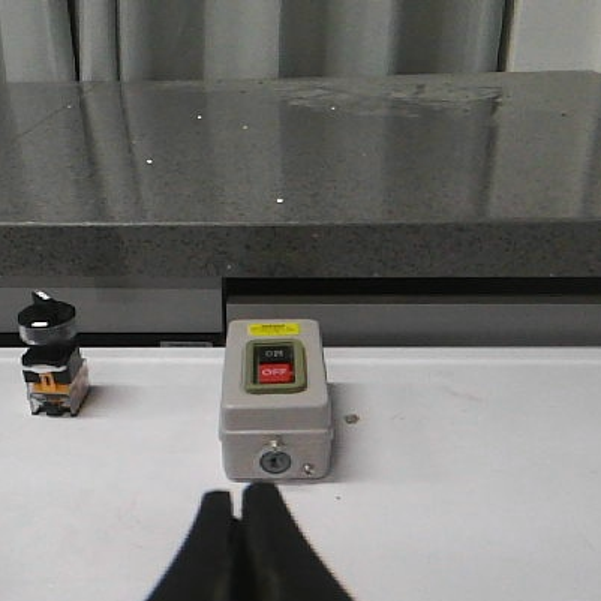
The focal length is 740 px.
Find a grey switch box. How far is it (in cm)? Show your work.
Location: (276, 405)
Endpoints: (221, 401), (329, 398)
Apparent size = √((329 - 221)² + (401 - 398)²) = 108 px
Physical size ≈ 5.5 cm
Distance from the camera = focal length × physical size / apparent size = 740 × 5.5 / 108 = 37.7 cm
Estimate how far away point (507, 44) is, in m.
0.99
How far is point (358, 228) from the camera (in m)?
0.48
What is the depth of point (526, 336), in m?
0.52
